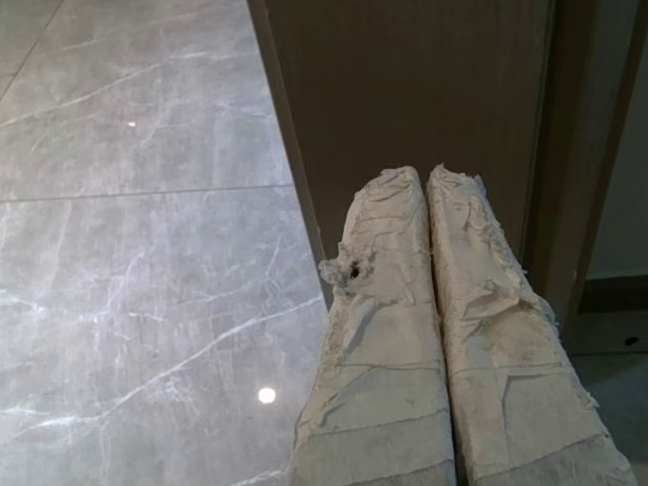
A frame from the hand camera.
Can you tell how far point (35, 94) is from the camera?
143.4 cm.
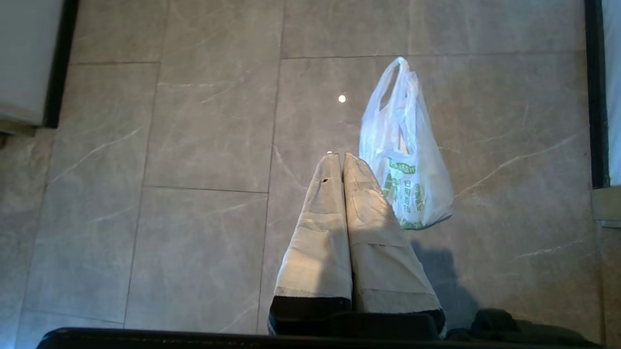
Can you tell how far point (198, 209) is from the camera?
91.8 cm.
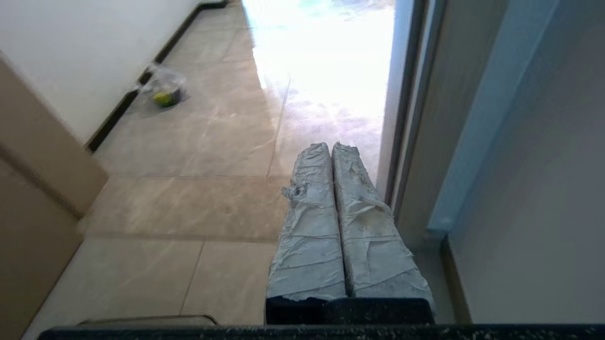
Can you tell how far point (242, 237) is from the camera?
91.3 cm.
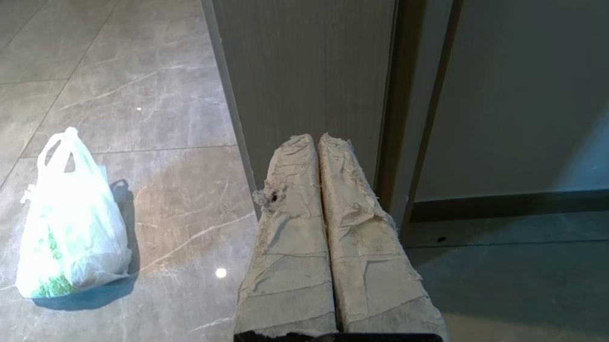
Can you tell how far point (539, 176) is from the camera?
87.3 cm.
